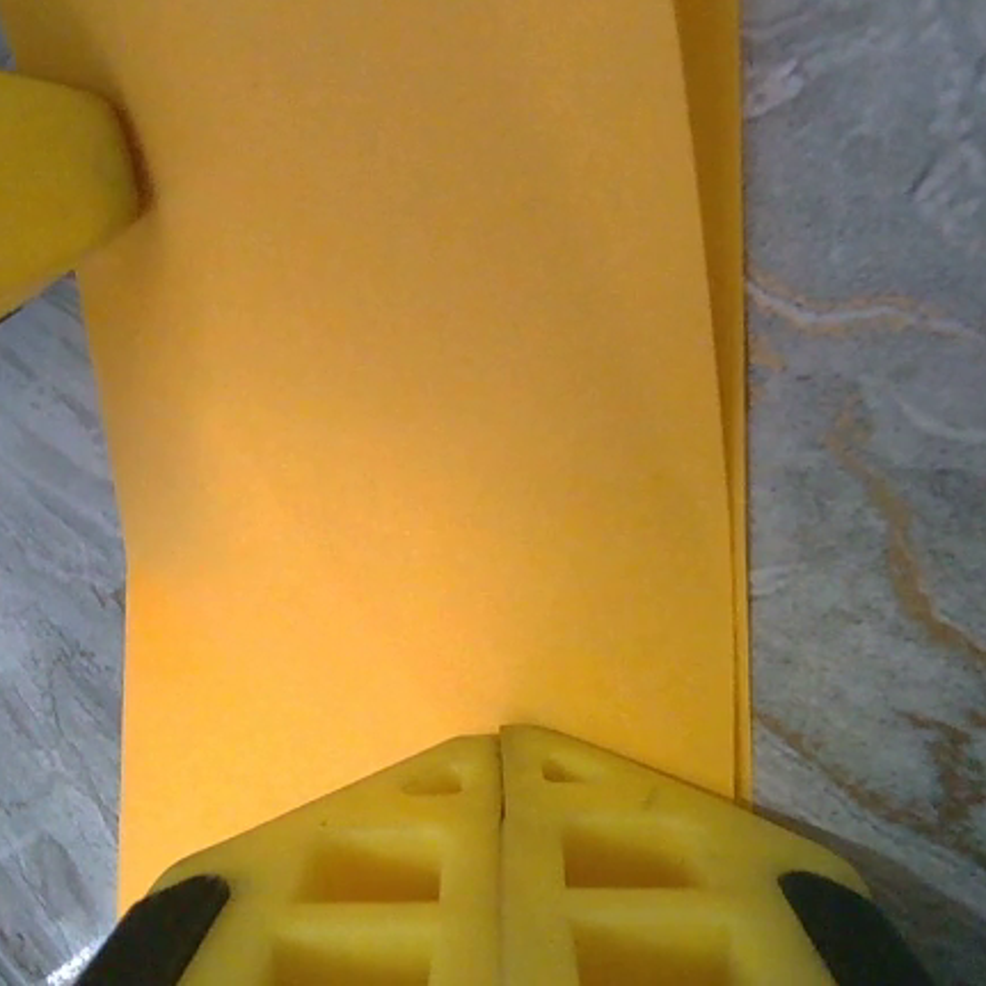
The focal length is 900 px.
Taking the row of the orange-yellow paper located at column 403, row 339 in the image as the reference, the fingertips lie below it.
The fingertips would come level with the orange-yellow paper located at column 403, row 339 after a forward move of 12 mm.
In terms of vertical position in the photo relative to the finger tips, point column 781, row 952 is further down.
